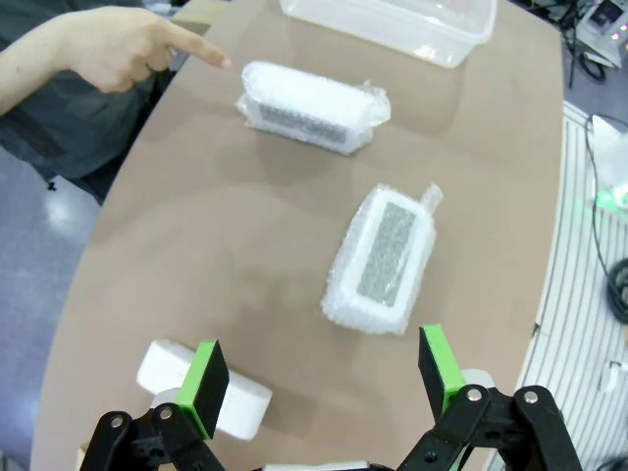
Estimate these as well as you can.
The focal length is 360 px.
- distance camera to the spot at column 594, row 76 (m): 1.61
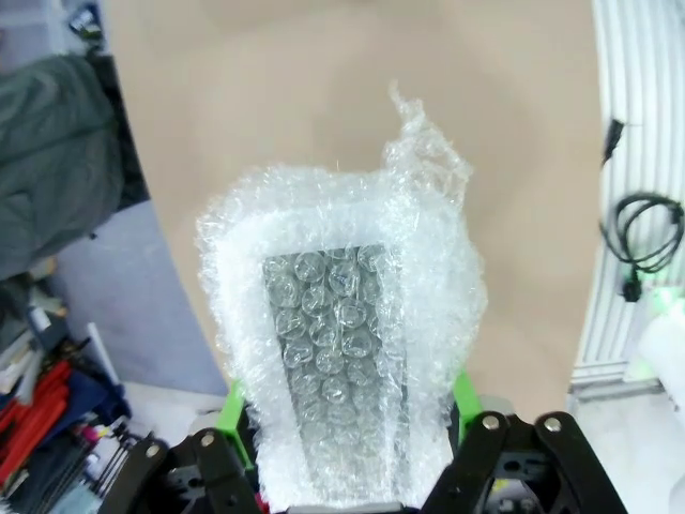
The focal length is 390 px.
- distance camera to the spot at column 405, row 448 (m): 0.13
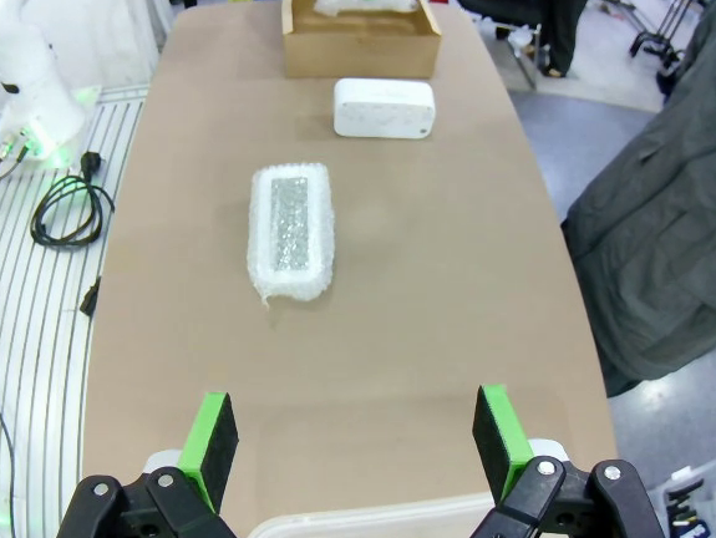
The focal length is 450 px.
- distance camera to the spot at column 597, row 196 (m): 0.68
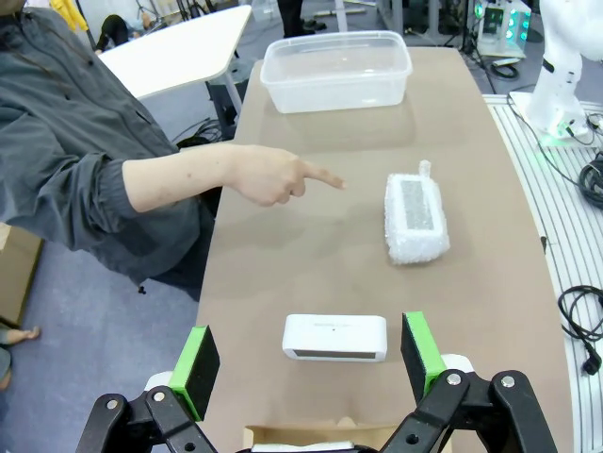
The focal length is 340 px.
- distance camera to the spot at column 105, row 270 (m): 1.80
